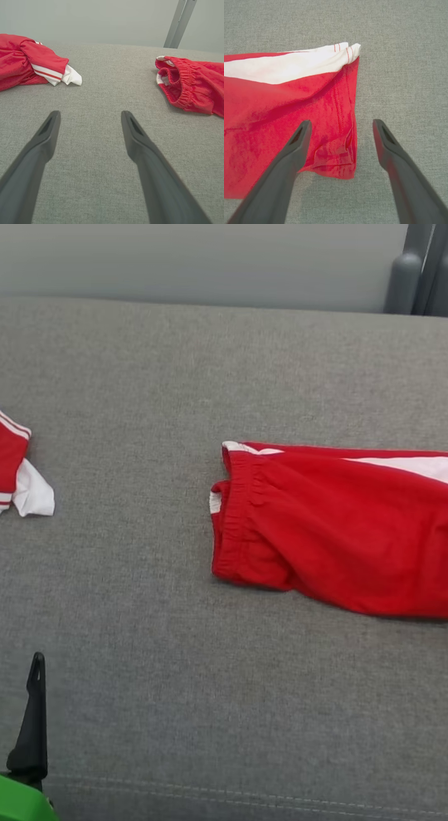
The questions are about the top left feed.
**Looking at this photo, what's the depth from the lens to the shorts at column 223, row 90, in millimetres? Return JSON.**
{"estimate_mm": 262}

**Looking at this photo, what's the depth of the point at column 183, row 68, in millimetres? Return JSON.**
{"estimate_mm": 261}

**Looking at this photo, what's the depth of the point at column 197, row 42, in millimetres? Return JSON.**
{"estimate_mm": 803}

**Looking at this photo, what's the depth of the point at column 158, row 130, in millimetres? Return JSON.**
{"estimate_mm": 239}

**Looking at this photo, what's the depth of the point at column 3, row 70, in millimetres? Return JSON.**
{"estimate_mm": 223}

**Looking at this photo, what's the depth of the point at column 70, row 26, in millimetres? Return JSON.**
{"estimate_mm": 689}

